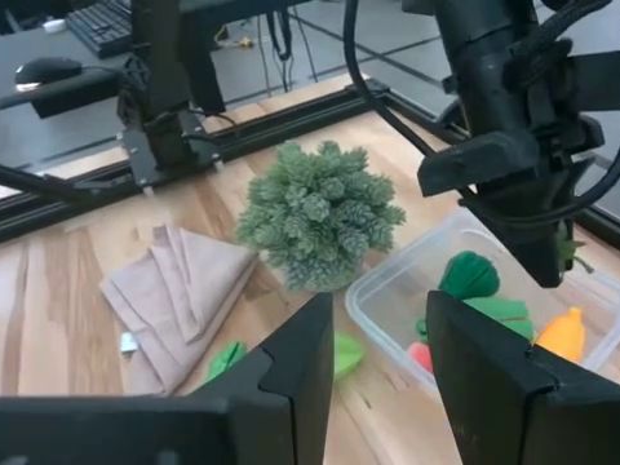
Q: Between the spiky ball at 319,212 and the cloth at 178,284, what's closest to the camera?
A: Closer: the spiky ball
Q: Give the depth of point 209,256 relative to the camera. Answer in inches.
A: Close to 18.5 inches.
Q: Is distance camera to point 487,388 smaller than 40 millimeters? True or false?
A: False.
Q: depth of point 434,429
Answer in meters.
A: It's roughly 0.315 meters from the lens.
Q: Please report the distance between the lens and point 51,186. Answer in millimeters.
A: Roughly 584 millimeters from the viewpoint.
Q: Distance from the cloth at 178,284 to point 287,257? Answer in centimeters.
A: Around 14.1 centimeters, point to point.
